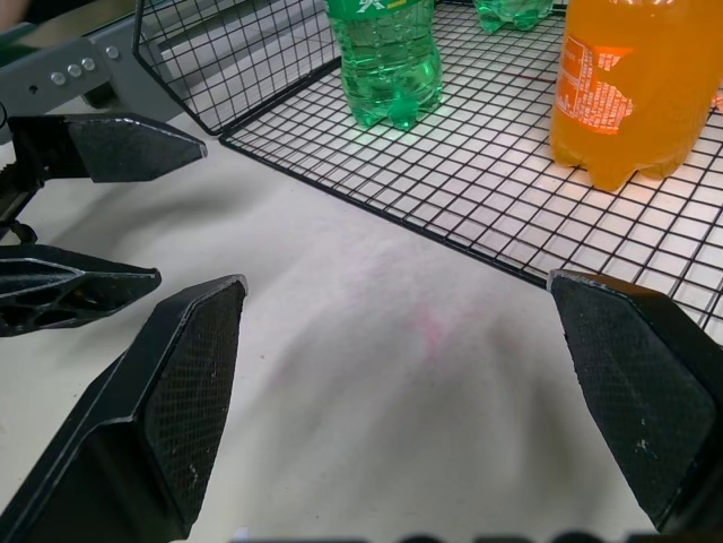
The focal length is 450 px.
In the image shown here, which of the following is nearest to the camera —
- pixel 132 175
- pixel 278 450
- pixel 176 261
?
pixel 278 450

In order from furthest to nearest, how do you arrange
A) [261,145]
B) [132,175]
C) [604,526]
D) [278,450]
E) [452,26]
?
[452,26] > [261,145] > [132,175] > [278,450] > [604,526]

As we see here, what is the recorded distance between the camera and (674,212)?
7.44 inches

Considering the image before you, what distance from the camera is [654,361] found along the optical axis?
0.068 m

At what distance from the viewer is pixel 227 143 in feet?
0.965

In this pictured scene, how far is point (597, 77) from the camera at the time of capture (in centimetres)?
17.3

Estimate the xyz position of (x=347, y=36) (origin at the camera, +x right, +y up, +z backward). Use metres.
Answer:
(-0.005, 0.124, -0.238)

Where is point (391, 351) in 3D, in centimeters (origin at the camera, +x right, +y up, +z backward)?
(1.3, -3.0, -16.7)

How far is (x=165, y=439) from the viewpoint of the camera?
62mm

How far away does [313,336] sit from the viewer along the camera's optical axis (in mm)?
177

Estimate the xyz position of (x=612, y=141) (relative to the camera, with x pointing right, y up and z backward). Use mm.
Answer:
(107, 53, -185)

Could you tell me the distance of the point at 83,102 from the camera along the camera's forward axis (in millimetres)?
302

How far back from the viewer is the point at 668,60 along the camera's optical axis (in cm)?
15.9

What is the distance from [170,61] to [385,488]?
33.1 centimetres

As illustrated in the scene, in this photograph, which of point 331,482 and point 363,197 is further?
point 363,197

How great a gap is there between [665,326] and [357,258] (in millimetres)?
144

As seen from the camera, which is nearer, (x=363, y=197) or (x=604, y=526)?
(x=604, y=526)

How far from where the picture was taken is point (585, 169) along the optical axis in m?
0.219

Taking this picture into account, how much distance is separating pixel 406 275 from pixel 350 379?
53 millimetres

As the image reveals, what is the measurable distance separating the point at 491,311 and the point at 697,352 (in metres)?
0.108

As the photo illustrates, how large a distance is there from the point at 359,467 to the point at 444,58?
0.296 meters

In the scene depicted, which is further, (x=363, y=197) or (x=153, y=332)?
(x=363, y=197)

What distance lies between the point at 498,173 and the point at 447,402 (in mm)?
131
